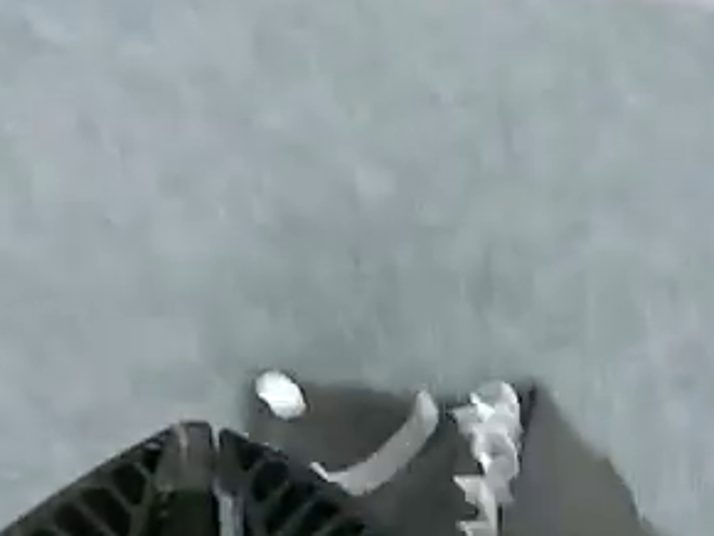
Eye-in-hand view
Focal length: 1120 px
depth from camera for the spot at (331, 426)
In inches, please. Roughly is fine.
15
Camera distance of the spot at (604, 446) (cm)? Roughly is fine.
41
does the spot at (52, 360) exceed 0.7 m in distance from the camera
No.
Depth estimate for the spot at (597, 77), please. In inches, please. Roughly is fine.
19
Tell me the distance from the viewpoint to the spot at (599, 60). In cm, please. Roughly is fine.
49
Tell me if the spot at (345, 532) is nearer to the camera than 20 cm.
Yes.
